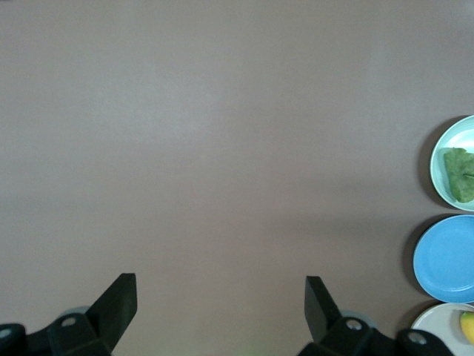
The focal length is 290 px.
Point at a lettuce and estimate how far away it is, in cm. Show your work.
Location: (459, 174)
Edge pixels: (458, 147), (458, 202)
Apparent span = 202 - 147 = 55 px
Real span: about 11.1 cm
Depth = focal length * real span / apparent span = 290 * 11.1 / 55 = 58.5 cm
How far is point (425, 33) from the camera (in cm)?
56.4
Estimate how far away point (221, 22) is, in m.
0.582
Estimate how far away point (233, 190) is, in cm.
63.0
